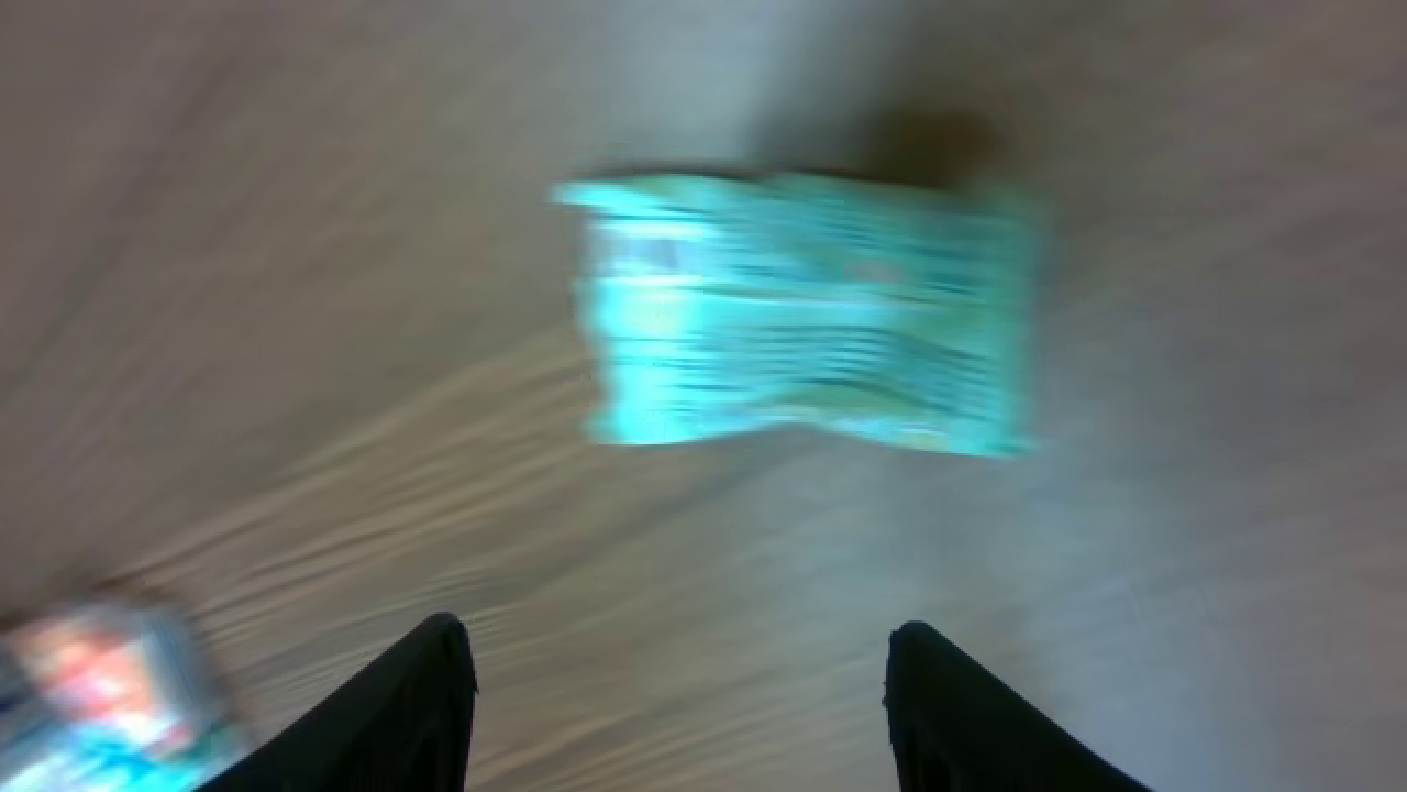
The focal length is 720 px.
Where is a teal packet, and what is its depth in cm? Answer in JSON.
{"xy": [799, 298], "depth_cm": 18.6}
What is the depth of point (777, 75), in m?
0.184
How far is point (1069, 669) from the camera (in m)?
0.259
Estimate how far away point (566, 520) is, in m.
0.266
